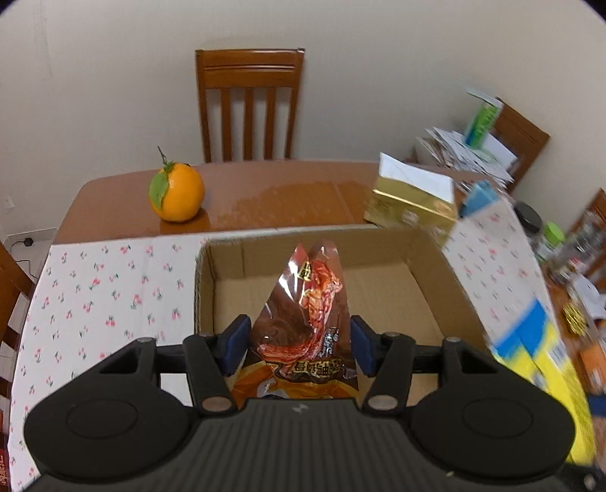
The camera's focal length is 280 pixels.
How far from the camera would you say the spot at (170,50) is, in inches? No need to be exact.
About 28 in

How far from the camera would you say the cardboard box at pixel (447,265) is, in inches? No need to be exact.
About 11 in

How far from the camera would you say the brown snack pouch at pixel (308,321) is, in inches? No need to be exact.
About 5 in

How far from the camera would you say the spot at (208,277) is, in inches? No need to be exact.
About 10 in

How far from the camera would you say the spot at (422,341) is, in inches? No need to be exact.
About 11 in

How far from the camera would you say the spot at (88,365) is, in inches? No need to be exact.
About 9 in

